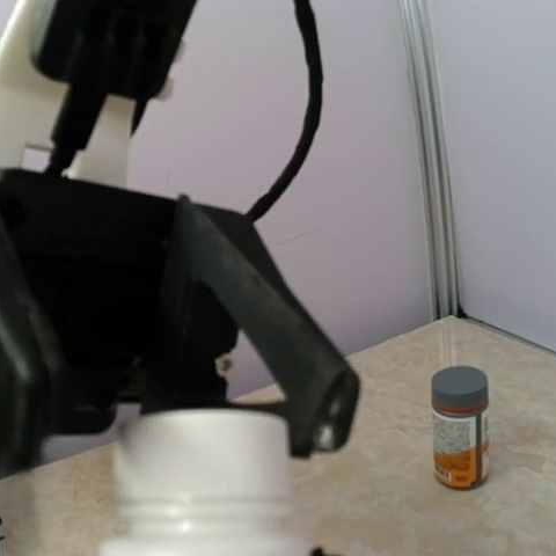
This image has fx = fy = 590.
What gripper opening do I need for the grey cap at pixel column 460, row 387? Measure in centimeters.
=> I'd say 4.8 centimeters.
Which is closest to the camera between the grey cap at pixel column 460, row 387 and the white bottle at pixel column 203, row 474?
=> The white bottle, it seems.
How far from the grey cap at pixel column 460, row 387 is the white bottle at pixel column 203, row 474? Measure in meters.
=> I'd say 0.478 meters.
